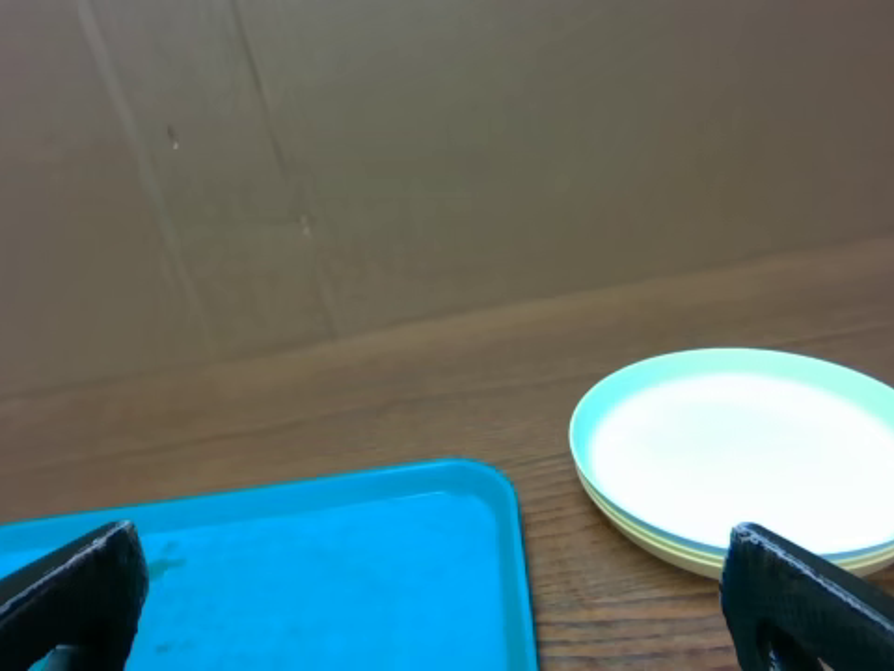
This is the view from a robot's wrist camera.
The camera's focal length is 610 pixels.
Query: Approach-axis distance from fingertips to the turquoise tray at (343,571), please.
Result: 0.182 m
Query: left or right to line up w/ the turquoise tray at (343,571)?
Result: left
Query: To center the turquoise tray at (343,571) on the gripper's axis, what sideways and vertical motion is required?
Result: 0.050 m to the left; 0.193 m down
